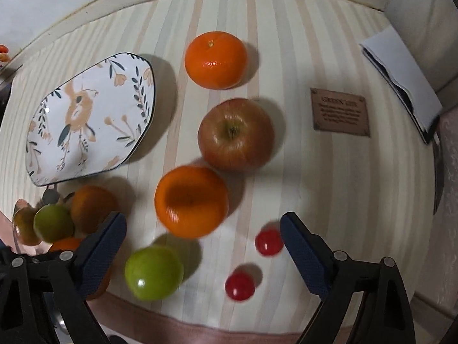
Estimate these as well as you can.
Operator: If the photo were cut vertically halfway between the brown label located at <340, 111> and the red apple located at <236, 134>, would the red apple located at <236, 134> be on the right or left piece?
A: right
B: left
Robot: B: left
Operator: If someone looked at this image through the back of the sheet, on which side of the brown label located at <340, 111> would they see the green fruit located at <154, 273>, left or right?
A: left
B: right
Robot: B: right
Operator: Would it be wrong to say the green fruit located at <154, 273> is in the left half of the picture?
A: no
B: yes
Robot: A: no
